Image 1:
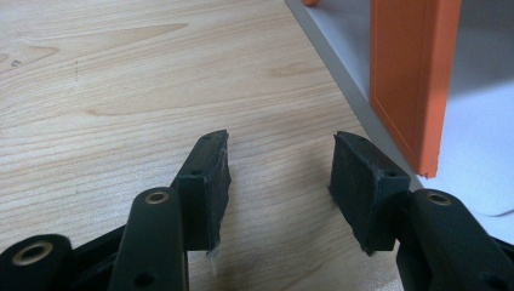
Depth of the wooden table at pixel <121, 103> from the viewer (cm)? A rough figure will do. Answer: 13
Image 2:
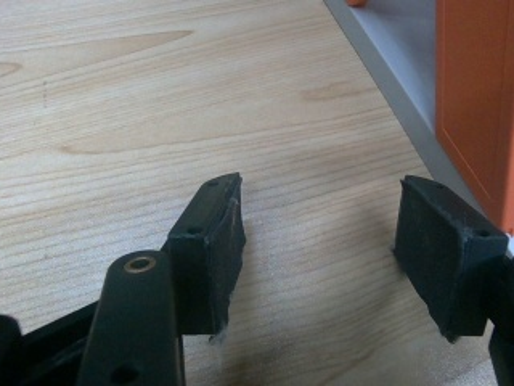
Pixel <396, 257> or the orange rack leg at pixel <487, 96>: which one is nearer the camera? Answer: orange rack leg at pixel <487, 96>
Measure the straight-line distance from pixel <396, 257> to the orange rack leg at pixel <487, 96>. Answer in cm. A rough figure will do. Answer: 5
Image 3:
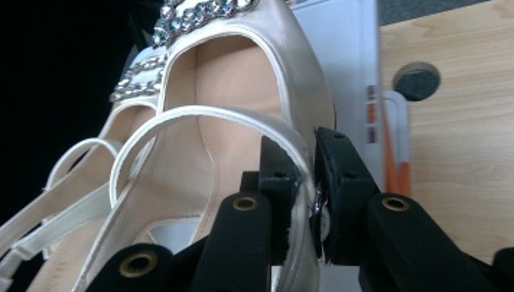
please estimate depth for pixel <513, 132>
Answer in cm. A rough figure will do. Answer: 28
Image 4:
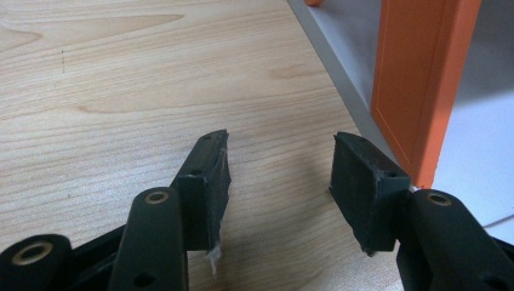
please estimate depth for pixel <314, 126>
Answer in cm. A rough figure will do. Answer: 12
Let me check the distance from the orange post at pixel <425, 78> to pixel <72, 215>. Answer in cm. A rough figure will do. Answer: 13
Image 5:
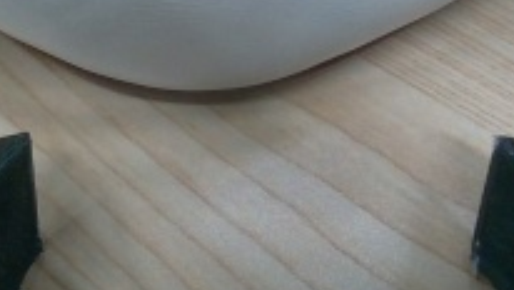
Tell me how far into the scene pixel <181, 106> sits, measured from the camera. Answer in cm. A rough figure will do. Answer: 11
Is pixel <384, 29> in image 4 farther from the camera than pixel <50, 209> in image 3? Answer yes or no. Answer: no
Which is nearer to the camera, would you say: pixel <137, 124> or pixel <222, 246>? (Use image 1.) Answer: pixel <222, 246>
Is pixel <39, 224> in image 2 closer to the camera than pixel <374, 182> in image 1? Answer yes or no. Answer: no
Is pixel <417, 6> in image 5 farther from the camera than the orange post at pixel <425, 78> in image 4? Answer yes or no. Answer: yes
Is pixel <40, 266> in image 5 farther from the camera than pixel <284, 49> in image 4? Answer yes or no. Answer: no
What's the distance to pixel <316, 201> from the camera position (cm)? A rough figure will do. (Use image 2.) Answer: 11
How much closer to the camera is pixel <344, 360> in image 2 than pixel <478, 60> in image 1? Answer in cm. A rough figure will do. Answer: 4
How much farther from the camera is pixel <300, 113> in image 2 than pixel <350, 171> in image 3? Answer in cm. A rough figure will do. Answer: 5
